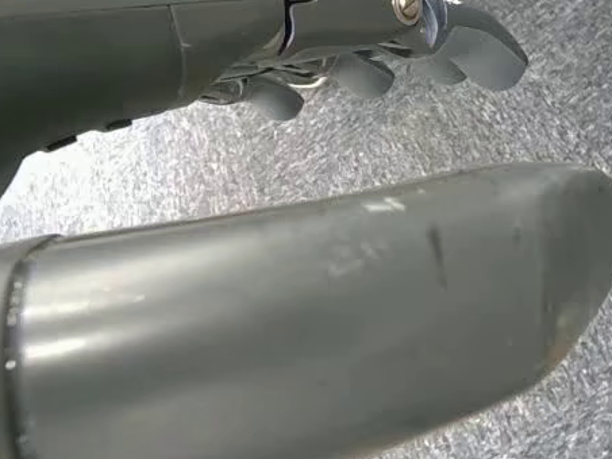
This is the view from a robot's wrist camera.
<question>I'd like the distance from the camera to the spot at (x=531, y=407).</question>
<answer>Approximately 0.538 m</answer>
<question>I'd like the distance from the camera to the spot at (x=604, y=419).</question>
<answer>Approximately 0.495 m</answer>
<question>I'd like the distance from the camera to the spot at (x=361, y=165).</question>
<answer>Approximately 0.762 m</answer>
